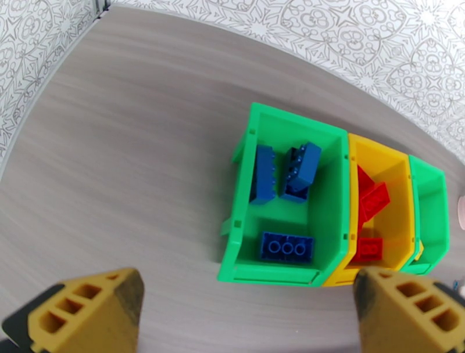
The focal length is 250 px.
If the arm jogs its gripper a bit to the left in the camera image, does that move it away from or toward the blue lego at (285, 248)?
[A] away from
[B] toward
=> A
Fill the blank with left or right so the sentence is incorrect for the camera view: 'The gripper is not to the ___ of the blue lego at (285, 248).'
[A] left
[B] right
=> A
